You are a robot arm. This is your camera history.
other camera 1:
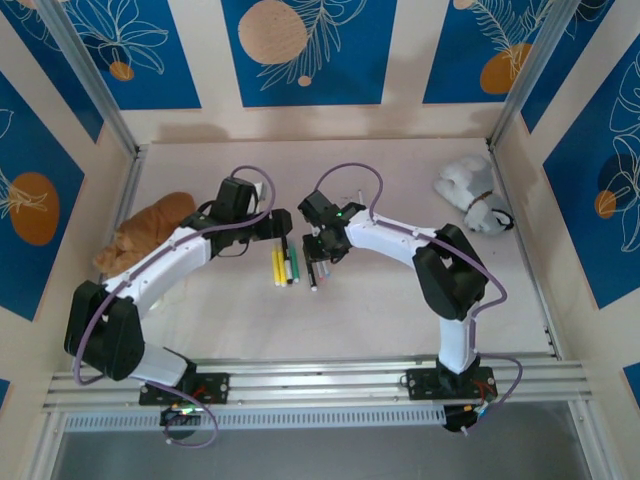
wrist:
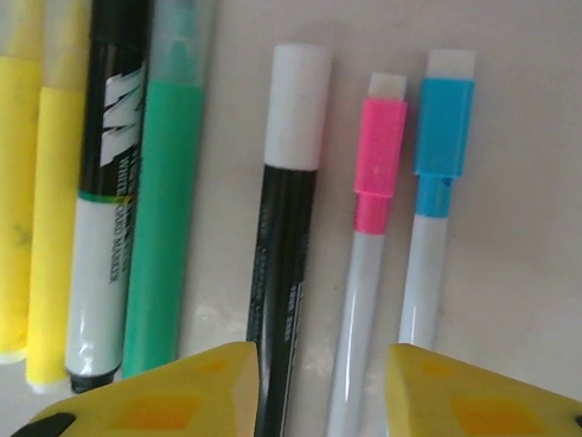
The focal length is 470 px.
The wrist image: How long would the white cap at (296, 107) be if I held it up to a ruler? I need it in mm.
31
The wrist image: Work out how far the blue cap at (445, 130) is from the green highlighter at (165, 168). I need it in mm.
76
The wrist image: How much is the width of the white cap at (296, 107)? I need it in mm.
15
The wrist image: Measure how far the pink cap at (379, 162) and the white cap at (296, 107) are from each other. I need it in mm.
25
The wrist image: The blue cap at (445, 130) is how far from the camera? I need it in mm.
114
